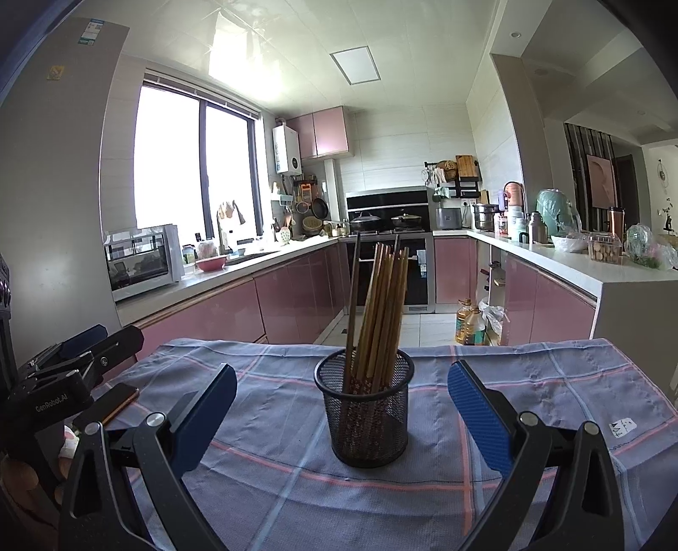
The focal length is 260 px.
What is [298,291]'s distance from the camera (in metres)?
1.72

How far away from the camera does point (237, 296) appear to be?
1.11 metres

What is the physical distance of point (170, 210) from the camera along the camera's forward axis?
137.7 cm

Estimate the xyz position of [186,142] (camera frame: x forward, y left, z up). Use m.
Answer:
(1.416, 1.130, 1.105)

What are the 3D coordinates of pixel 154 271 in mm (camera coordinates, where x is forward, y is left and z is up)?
(829, 734, 86)

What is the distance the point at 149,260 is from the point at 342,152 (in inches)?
91.64

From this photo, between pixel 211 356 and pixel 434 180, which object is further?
pixel 434 180

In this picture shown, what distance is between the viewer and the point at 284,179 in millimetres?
2520

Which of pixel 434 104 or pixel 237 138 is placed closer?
pixel 237 138

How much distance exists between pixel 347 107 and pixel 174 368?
2979mm

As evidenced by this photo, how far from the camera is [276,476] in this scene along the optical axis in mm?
205

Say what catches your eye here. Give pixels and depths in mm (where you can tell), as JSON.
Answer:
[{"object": "black mesh cup", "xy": [368, 414]}, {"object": "chopsticks", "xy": [380, 313], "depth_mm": 260}, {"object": "bench", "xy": [573, 382]}]

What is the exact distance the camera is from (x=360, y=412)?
194 millimetres

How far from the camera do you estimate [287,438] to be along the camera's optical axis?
0.26 m

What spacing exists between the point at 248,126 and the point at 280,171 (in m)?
0.62

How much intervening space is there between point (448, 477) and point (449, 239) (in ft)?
7.43

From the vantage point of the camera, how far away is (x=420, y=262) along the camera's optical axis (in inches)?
90.65

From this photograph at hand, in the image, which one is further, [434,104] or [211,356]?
[434,104]
